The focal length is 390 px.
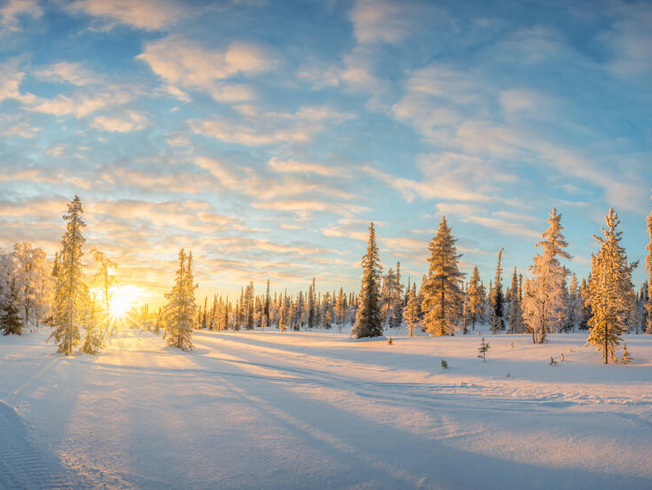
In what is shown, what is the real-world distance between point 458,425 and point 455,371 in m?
11.8

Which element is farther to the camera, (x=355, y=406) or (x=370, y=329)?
(x=370, y=329)

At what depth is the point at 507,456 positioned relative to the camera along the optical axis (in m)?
7.86

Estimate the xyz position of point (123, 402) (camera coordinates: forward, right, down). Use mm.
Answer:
(13373, -6525, 5134)

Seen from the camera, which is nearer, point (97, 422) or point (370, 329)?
point (97, 422)

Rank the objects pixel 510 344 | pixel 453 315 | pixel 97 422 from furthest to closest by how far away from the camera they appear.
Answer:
1. pixel 453 315
2. pixel 510 344
3. pixel 97 422

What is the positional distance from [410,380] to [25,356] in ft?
88.2

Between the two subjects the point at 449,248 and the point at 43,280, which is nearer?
the point at 449,248

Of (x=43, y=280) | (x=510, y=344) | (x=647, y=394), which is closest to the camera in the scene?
(x=647, y=394)

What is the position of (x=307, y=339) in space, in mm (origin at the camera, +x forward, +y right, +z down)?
(52583, -2224, 12646)

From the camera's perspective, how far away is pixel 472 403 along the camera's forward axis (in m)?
13.0

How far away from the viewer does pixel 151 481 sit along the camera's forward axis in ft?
22.8

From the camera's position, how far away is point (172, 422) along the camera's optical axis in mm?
10729

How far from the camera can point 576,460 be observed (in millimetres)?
7578

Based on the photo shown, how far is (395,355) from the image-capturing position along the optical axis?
29.1m

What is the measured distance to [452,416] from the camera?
1118cm

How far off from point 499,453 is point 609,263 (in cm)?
2193

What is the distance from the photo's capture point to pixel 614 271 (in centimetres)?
2328

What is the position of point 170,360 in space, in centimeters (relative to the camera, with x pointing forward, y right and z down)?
(2771, -1048, 786)

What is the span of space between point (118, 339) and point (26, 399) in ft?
147

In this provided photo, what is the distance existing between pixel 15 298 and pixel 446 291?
54.0 metres

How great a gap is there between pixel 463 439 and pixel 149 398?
1046 centimetres

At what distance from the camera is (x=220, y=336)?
65224 millimetres
